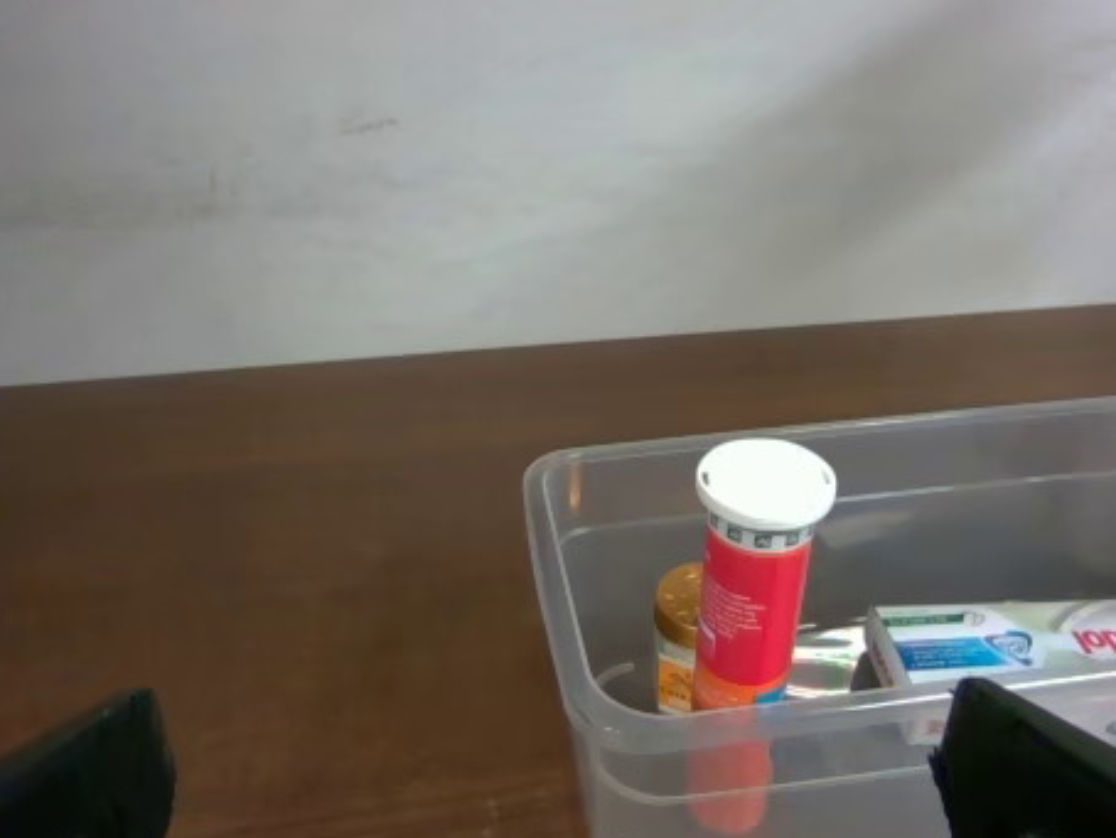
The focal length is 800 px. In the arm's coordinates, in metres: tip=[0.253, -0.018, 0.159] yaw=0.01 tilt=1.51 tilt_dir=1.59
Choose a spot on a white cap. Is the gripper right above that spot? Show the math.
White cap: pixel (765, 482)
Spot straight below the gripper: below the image
Error right in the image ≈ 0.050 m
Error up in the image ≈ 0.105 m
Image right, in the arm's axes = (cos(yaw), sin(yaw)) = (cos(0.01), sin(0.01)) = (1.000, 0.010)
Image up, in the arm's axes = (-sin(yaw), cos(yaw)) = (-0.010, 1.000)
Move = error right × image right + error up × image up = 0.050 × (1.000, 0.010) + 0.105 × (-0.010, 1.000) = (0.049, 0.105) m
Goal = tip + move = (0.253, -0.018) + (0.049, 0.105) = (0.302, 0.087) m
Length of the move = √(0.049² + 0.105²) = 0.116 m
Lined up (within 0.02 m)? 0.116 ≥ 0.02, so no
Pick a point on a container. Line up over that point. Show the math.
Container: pixel (999, 500)
Spot straight below the gripper: below the image
Error right in the image ≈ 0.180 m
Error up in the image ≈ 0.214 m
Image right, in the arm's axes = (cos(yaw), sin(yaw)) = (cos(0.01), sin(0.01)) = (1.000, 0.010)
Image up, in the arm's axes = (-sin(yaw), cos(yaw)) = (-0.010, 1.000)
Move = error right × image right + error up × image up = 0.180 × (1.000, 0.010) + 0.214 × (-0.010, 1.000) = (0.178, 0.216) m
Goal = tip + move = (0.253, -0.018) + (0.178, 0.216) = (0.431, 0.198) m
Length of the move = √(0.178² + 0.216²) = 0.280 m
Lined up before the move (within 0.02 m)? 0.280 ≥ 0.02, so no
